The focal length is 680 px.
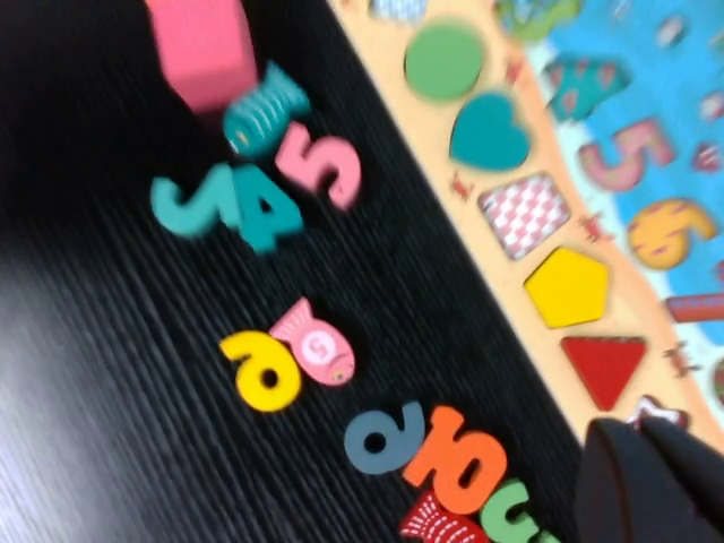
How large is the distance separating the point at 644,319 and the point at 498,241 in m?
0.07

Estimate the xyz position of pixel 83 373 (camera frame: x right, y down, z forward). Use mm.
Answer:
(-126, 44, 321)

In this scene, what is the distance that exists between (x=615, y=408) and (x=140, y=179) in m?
0.25

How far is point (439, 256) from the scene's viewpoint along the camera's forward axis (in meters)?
0.32

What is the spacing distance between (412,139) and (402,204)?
3.2 centimetres

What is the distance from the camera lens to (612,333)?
31.6 centimetres

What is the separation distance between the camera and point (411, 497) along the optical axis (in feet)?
1.03

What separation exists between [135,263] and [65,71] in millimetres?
101

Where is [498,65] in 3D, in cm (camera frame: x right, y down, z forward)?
(6.9, -10.3, 32.9)

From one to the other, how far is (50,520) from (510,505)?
0.21m

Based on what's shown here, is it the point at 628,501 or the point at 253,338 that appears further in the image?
the point at 253,338

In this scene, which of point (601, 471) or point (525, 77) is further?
point (525, 77)

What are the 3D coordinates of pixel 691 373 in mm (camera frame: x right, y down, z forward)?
(154, 43, 314)

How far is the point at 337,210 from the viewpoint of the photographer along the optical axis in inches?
12.70

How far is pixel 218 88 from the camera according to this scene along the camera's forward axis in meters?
0.31

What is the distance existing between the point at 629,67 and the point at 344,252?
0.16 m

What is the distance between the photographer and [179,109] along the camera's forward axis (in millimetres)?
331

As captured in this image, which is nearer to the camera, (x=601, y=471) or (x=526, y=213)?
(x=601, y=471)

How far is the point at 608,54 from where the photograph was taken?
0.33 meters

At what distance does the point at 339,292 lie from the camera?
32.0cm

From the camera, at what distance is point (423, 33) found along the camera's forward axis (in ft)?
1.09
